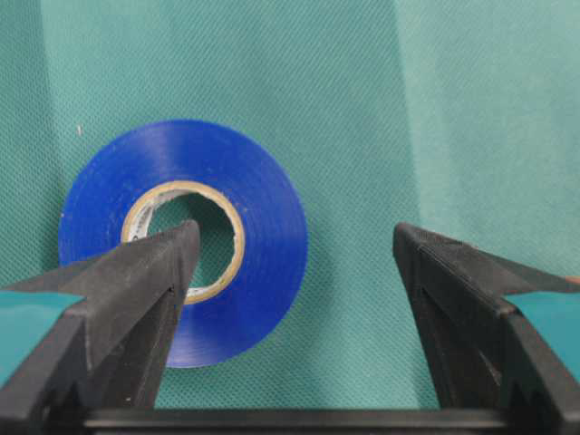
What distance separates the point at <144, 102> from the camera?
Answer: 0.193 metres
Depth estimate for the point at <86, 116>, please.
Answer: 0.193 metres
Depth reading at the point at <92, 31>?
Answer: 0.193 metres
